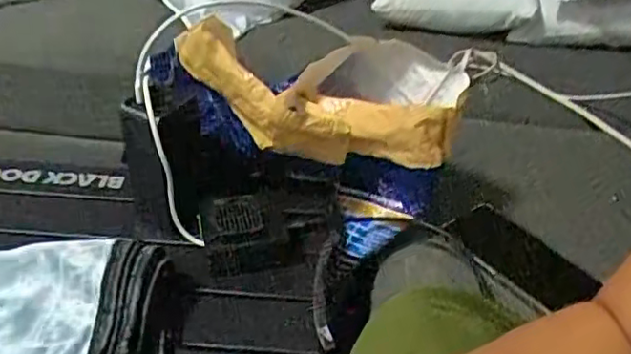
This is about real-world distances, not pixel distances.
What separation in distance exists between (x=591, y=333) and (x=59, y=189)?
1.726 ft

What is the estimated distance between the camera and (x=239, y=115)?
607mm

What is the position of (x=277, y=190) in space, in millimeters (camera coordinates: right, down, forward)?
(-37, 13, 633)

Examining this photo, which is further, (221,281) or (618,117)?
(618,117)

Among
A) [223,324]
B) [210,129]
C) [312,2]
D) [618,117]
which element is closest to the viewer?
[223,324]

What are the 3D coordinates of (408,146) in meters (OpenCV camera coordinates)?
(0.087, -0.029, 0.608)

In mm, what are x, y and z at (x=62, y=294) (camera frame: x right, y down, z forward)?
(-201, 93, 511)

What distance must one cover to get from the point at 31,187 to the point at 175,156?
201 mm

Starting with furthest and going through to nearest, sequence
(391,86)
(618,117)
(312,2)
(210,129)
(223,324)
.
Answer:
1. (312,2)
2. (618,117)
3. (391,86)
4. (210,129)
5. (223,324)

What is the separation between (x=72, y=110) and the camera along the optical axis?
1021mm

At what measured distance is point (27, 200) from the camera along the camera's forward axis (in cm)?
66.4

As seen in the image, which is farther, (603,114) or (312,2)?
(312,2)

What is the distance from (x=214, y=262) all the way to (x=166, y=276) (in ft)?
0.15

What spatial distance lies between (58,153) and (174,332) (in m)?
0.69

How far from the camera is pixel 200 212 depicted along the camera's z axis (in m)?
0.57

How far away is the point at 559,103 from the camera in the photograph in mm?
923

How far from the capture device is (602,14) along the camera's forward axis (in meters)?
1.04

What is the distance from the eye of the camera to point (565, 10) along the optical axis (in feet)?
3.41

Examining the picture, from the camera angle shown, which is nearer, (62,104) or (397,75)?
(397,75)

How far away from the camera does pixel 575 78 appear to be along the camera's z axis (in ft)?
3.44

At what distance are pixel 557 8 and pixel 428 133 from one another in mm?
575

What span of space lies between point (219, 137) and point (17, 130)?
604mm

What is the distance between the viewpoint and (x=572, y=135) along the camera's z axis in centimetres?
89.8
